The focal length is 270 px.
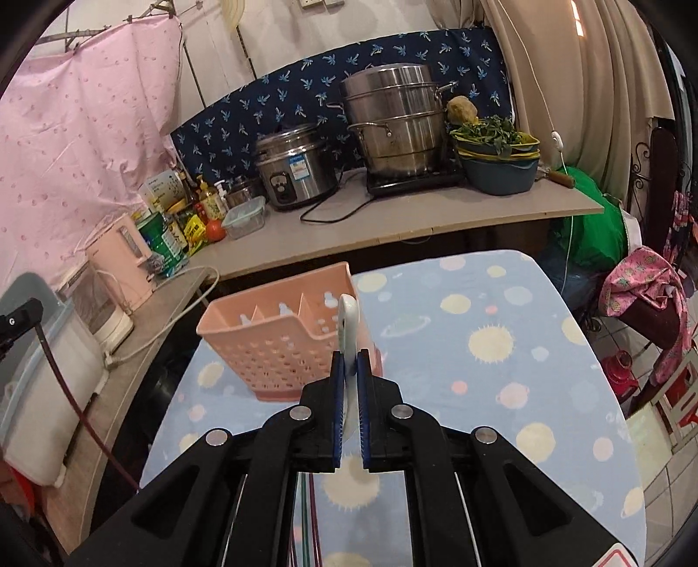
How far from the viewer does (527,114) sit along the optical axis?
0.67m

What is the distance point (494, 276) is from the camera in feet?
1.35

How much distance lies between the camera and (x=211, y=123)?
0.88m

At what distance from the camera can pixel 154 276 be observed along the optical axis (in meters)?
0.71

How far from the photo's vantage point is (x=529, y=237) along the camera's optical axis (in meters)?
0.65

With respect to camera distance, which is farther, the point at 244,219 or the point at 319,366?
the point at 244,219

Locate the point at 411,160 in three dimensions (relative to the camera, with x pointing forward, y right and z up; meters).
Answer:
(0.649, 0.161, 0.355)

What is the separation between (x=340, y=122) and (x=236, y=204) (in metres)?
0.53

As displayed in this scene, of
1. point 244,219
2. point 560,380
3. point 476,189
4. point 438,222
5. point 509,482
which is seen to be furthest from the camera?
point 244,219

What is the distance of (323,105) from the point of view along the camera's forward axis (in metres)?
0.85

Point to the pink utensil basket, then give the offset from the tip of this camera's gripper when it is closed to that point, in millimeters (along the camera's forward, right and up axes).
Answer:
(279, 349), offset (151, -77, -24)

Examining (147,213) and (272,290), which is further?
(147,213)

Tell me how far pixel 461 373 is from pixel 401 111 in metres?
0.61

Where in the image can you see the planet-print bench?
(502, 332)

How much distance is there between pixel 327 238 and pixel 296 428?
574 millimetres

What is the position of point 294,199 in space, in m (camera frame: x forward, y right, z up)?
(0.811, -0.178, 0.297)

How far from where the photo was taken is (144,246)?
1.915 feet

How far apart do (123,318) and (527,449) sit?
845mm

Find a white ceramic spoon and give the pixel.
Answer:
[348, 323]

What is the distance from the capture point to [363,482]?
0.761 ft
